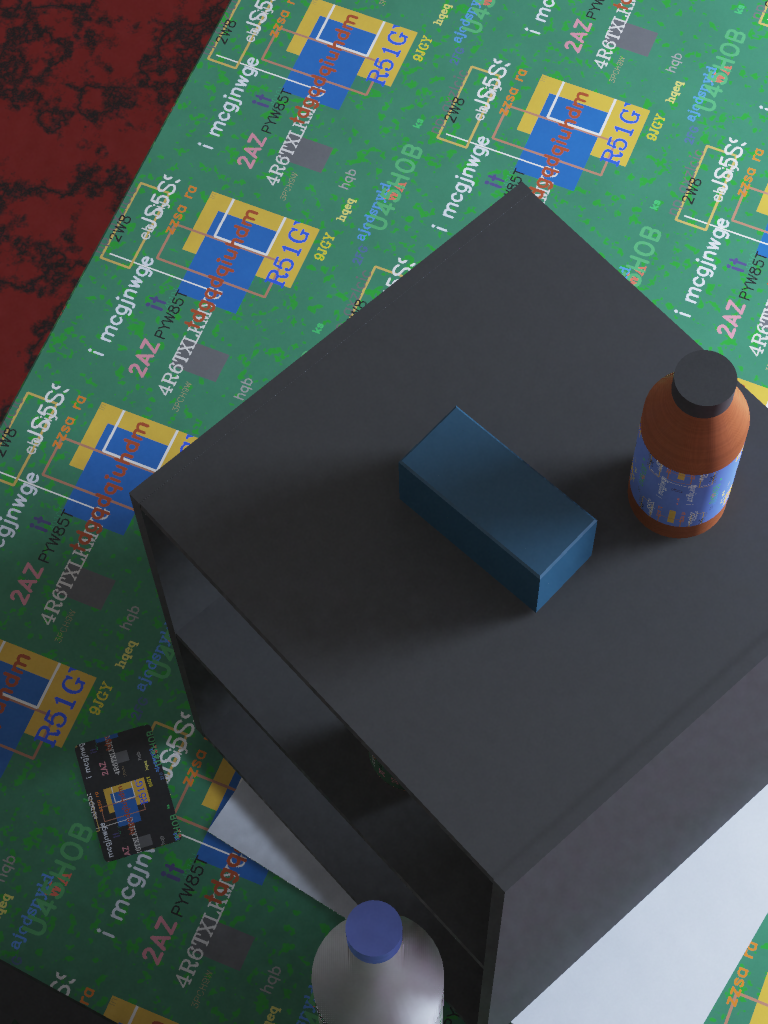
Question: Is the card at (128, 793) located more distant from the camera compared to the spot at (349, 379)?
Answer: yep

Question: Is the spot at (100, 803) located more distant from the camera compared to the bottle at (688, 446)?
Answer: yep

Question: Is the spot at (620, 962) located more distant from the camera compared to the block at (496, 508)?
Answer: yep

Question: Is the spot at (733, 418) located more distant from the camera compared to the spot at (219, 731)?
Answer: nope

Question: Is the spot at (108, 847) located more distant from the camera compared to the spot at (691, 446)?
Answer: yep

Question: From the bottle at (688, 446), how far is the card at (128, 793) in m? Digits only.
Answer: 0.59

